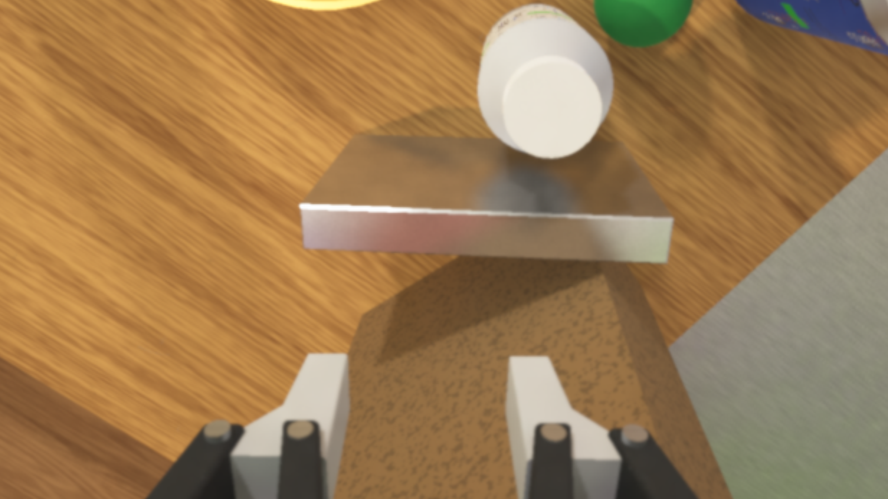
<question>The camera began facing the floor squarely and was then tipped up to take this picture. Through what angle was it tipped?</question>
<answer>Roughly 25 degrees</answer>
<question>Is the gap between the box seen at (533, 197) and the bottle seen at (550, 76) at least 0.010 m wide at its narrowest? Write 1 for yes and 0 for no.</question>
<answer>1</answer>
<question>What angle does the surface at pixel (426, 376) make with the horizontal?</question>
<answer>Roughly 90 degrees</answer>
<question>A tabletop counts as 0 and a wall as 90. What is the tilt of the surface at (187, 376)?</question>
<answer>Roughly 0 degrees</answer>
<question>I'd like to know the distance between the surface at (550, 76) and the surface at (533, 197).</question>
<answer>Roughly 0.056 m</answer>
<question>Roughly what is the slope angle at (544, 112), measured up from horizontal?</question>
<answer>Roughly 0 degrees</answer>
